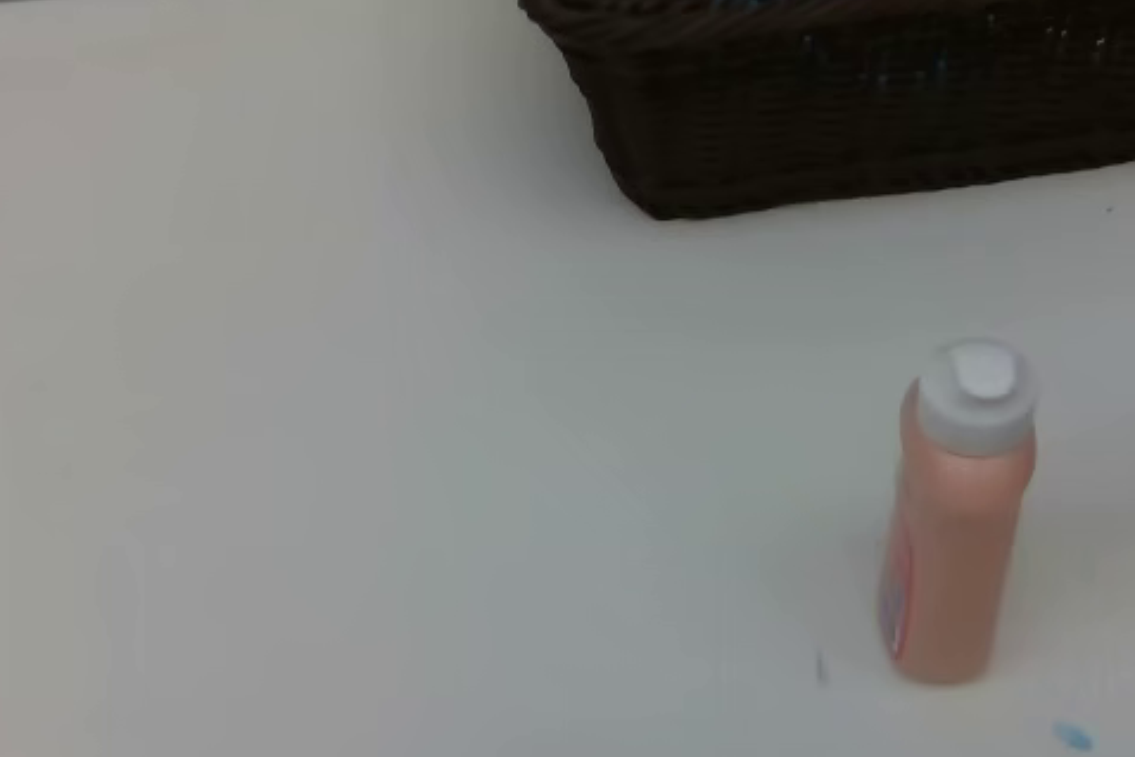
Prompt: Judging by the image, how wide do you think the pink bottle is, in cm?
Response: 3.2 centimeters

Prompt: How far away from the viewer does the pink bottle sit, in cm?
Response: 35.7 centimeters

